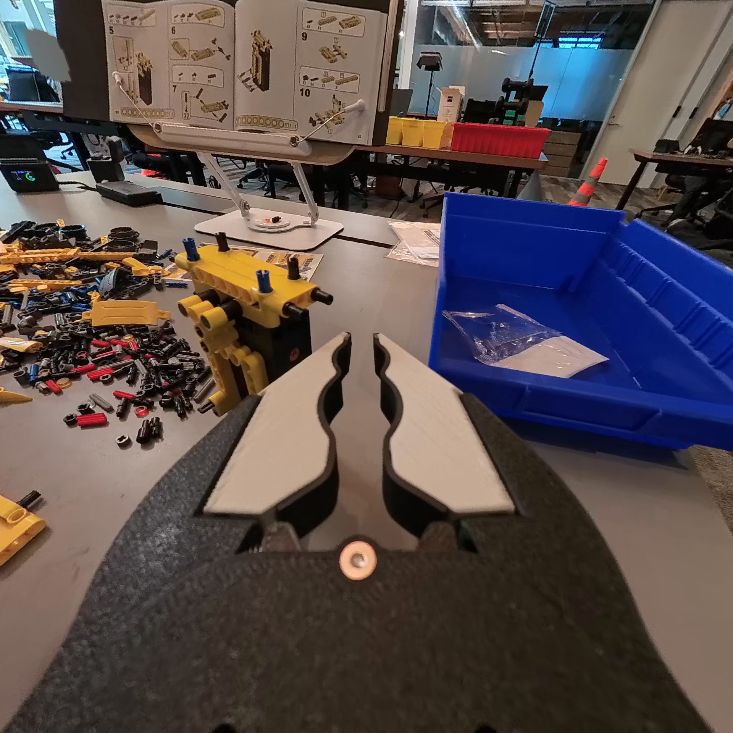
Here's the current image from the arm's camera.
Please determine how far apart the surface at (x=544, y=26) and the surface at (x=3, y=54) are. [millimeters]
~7341mm
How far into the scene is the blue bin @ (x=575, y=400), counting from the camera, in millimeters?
~194mm
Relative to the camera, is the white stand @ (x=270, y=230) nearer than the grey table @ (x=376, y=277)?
No
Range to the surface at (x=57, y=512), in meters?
~0.168m
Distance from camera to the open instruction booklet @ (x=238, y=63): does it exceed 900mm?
No
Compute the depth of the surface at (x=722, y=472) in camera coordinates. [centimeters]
~28.4cm
